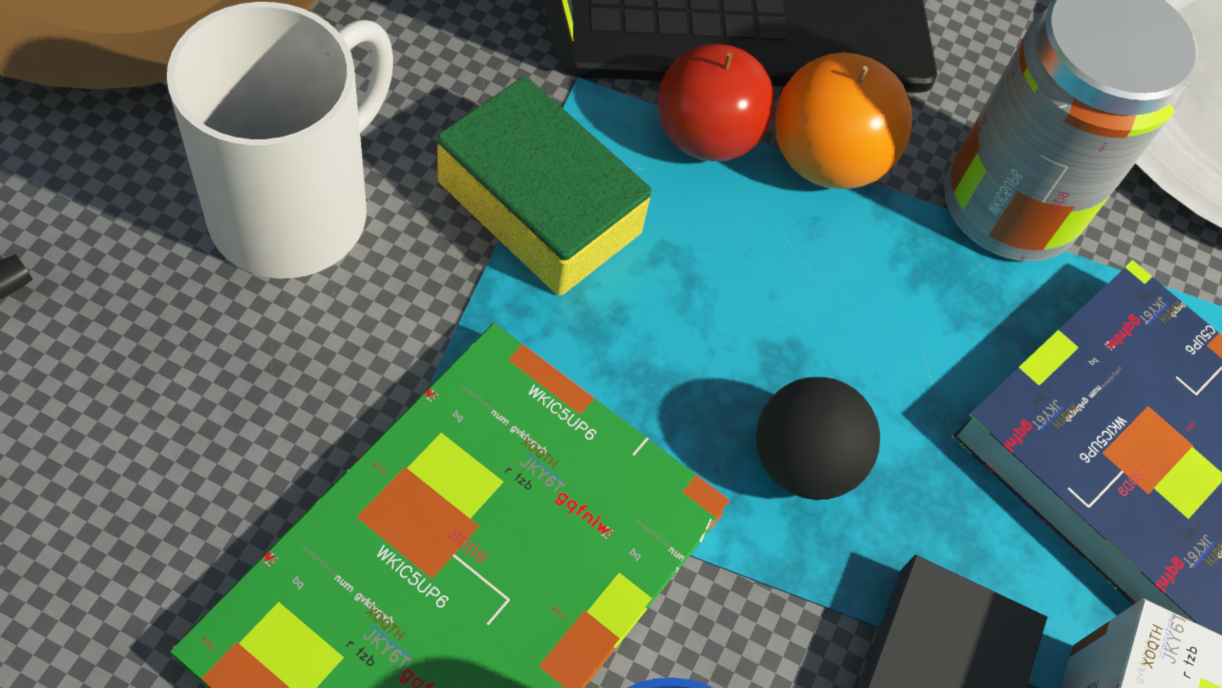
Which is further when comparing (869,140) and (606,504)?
(869,140)

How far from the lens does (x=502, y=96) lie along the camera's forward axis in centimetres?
67.4

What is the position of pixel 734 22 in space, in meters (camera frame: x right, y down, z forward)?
(0.070, -0.182, 0.753)

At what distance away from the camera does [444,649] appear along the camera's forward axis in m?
0.561

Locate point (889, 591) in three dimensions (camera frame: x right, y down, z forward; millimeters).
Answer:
(128, 114, 614)

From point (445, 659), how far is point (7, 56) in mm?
385

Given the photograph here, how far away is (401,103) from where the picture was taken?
0.716 m

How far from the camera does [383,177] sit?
693 millimetres

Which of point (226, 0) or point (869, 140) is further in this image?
point (226, 0)

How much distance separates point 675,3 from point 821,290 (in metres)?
0.193

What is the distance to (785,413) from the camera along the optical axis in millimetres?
596

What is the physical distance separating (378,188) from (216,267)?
0.300 ft

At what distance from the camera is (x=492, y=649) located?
1.849 feet

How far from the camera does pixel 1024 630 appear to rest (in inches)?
23.09

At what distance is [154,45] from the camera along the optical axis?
706mm

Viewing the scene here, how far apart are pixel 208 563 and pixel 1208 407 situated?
1.564ft

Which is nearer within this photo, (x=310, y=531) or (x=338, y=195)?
(x=310, y=531)
